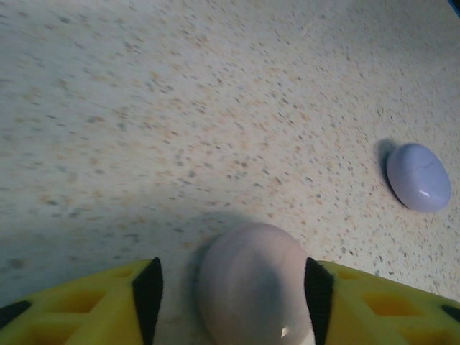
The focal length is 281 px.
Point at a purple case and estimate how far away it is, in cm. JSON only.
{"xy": [418, 177], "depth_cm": 17.9}
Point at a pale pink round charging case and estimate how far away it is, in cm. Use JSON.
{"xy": [255, 288], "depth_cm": 10.0}
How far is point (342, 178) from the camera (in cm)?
17.2
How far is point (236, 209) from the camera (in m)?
0.13
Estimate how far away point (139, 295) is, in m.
0.07
